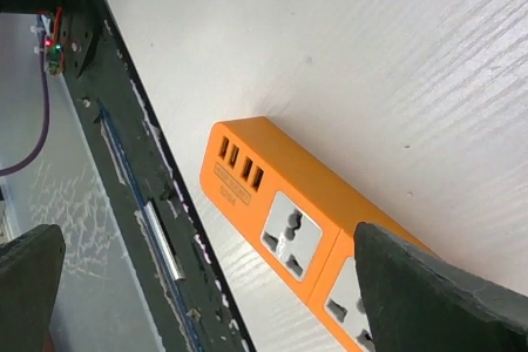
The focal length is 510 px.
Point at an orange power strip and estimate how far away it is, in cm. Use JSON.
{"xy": [291, 205], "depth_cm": 24.2}
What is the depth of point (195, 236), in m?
0.373
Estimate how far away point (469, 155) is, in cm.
19.9
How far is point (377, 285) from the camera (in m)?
0.128
